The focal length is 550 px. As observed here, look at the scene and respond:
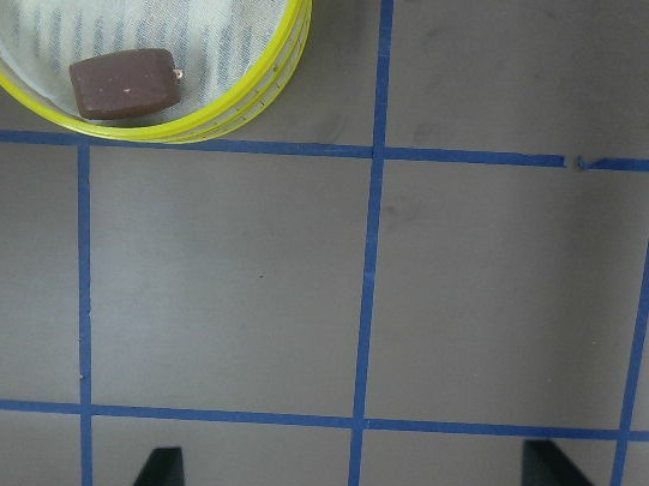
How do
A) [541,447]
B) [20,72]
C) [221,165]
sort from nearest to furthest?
[541,447]
[20,72]
[221,165]

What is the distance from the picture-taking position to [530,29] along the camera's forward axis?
1.455ft

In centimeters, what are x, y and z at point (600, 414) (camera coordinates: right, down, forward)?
(24.7, 15.3, 49.9)

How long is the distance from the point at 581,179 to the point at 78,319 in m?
0.444

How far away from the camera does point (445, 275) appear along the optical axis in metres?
0.476

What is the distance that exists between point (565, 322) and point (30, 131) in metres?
0.481

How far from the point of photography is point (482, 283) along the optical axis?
1.568 ft

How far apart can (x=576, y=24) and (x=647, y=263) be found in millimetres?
207

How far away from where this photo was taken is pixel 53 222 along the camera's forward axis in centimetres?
46.5

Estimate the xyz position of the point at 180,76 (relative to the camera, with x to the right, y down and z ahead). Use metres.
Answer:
(-0.094, -0.109, 0.360)

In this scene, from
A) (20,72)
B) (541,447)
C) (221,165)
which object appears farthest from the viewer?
(221,165)

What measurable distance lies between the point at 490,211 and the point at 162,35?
28.8cm

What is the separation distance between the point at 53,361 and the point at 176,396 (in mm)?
113

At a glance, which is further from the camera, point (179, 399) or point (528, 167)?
point (179, 399)

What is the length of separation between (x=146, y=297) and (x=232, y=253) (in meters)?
0.084

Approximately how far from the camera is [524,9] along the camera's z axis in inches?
17.35

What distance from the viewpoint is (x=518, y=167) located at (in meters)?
0.462

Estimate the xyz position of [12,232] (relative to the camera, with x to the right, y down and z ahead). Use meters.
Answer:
(-0.266, -0.009, 0.466)

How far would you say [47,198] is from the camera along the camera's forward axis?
46.2cm

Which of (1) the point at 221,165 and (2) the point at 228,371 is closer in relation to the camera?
(1) the point at 221,165

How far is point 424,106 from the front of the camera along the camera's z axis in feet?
1.485

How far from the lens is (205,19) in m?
0.357

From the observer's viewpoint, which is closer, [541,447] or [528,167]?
[541,447]
